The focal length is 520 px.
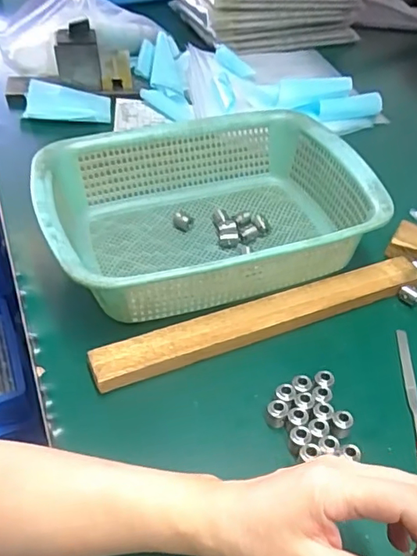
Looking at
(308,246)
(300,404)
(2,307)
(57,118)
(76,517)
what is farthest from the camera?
(2,307)

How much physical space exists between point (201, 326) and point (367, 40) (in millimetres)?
767

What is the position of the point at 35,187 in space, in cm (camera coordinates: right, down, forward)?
(-14.3, -7.2, 46.8)

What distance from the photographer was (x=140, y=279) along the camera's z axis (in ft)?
1.278

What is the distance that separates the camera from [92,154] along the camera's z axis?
529 millimetres

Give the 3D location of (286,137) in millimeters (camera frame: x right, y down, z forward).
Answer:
(85, -145, 574)

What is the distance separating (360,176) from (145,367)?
26.8 cm

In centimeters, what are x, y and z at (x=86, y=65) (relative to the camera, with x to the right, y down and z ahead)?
(-15.4, -26.8, 73.7)

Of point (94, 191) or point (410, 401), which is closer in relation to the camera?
point (410, 401)

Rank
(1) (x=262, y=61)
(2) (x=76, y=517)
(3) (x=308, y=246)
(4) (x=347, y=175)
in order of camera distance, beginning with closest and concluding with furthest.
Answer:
1. (2) (x=76, y=517)
2. (3) (x=308, y=246)
3. (4) (x=347, y=175)
4. (1) (x=262, y=61)

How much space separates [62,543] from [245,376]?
0.604 feet

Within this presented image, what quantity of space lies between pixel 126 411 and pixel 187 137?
0.981 feet

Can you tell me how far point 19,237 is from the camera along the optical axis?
2.125ft

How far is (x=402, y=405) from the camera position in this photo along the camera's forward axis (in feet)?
1.274

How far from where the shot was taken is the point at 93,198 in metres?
0.556

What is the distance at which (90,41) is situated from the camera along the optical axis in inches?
28.09

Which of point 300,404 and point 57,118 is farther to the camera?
point 57,118

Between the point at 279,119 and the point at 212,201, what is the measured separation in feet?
0.361

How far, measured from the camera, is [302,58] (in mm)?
902

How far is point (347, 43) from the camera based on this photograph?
0.948 meters

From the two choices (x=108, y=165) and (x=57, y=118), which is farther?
(x=57, y=118)

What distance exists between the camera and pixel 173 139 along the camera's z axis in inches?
21.65

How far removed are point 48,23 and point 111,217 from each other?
1.244 feet
